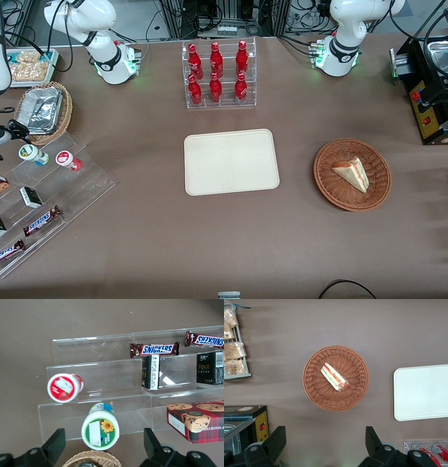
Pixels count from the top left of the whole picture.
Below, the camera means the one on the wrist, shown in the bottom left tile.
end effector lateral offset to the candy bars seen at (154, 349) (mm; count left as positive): -122
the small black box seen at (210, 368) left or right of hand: right
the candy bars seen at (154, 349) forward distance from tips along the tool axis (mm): 239
